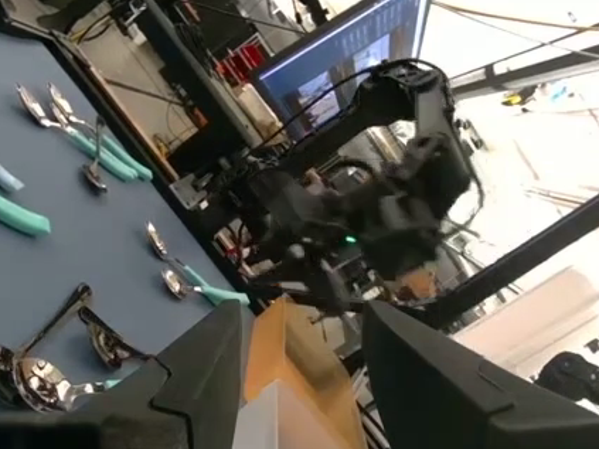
Operator: What's the spatial distance between the point at [81, 84] and the point at [404, 197]? (in millimetres)
Robot: 554 mm
Operator: Under 200 mm from the camera, the point at [336, 298]?
Robot: no
Operator: Give me the direct distance from the point at [94, 180] to the point at [186, 241]. (in millimetres)
Robot: 203 mm
Operator: At what distance from the camera does the point at [476, 17] appear? (in millimetres)
Robot: 3591 mm
Operator: Check: the point at [94, 180] nearer than 800 mm to camera?
Robot: yes
Operator: please estimate depth for the point at [492, 234]
(in millimetres)
Robot: 4466 mm
Operator: What's the camera's distance to the point at [404, 197]? (in millimetres)
Robot: 474 mm
